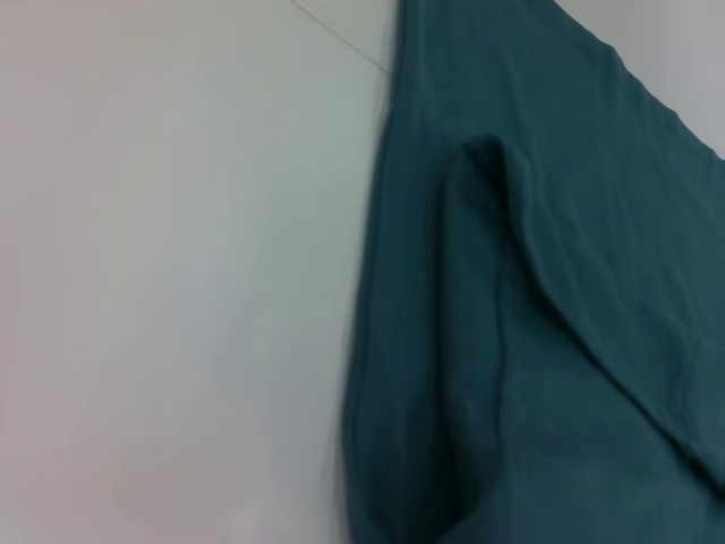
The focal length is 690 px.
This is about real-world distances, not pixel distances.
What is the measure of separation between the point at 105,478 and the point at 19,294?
0.050 meters

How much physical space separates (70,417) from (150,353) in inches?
1.05

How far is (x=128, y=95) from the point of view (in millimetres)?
217

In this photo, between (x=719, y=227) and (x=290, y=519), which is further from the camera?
(x=719, y=227)

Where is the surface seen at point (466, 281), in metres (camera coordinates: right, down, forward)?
(0.044, 0.002, 0.271)

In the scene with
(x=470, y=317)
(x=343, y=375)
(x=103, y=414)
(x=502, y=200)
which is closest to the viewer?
(x=103, y=414)

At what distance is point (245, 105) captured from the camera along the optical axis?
0.815 feet

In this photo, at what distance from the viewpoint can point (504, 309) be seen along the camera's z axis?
0.911ft

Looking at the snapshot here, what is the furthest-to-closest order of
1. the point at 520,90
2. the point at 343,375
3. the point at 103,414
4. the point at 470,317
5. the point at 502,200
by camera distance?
the point at 520,90, the point at 502,200, the point at 470,317, the point at 343,375, the point at 103,414

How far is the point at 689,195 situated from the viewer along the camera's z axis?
0.491m

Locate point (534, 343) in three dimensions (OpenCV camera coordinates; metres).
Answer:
(0.072, 0.027, 0.278)

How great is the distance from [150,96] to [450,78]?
0.557 ft

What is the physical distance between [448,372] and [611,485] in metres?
0.081

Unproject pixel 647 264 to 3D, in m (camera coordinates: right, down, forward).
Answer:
(0.168, -0.007, 0.401)

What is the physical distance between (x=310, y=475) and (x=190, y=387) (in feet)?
0.146

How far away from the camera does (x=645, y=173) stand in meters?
0.457

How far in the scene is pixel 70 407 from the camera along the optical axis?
16.8cm

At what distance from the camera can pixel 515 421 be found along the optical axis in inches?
9.73

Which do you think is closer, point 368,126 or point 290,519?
point 290,519

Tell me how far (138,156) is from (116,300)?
0.049m

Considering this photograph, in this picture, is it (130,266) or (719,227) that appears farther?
(719,227)

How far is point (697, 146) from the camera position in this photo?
21.40 inches

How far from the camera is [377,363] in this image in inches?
9.16
